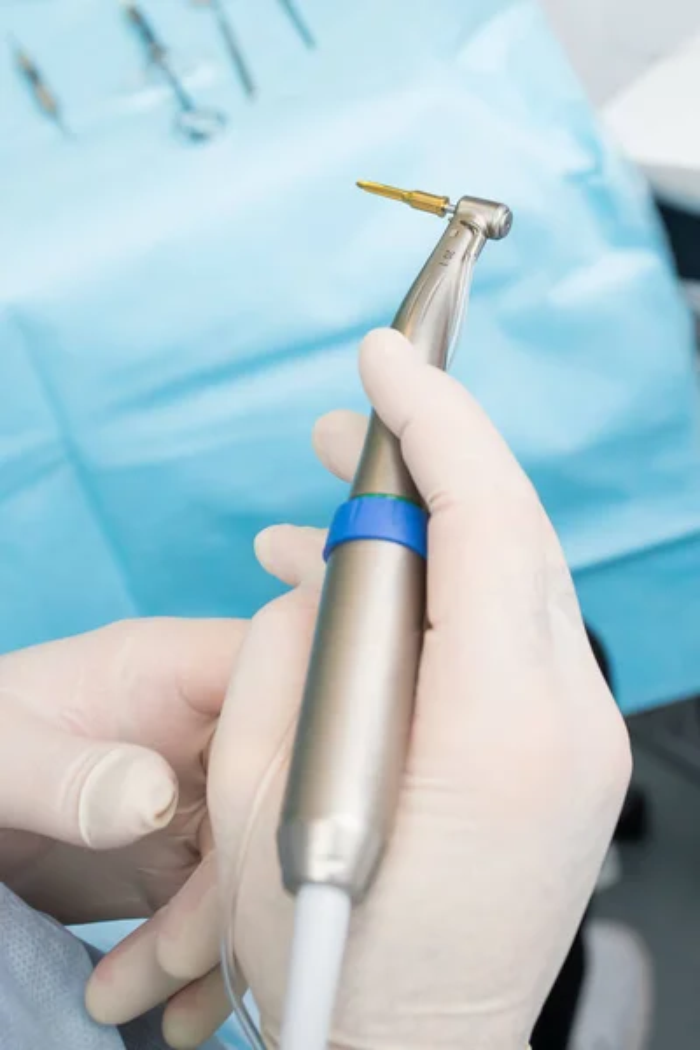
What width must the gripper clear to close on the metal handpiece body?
0.8 inches
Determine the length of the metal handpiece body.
5.7 inches
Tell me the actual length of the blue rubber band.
0.8 inches
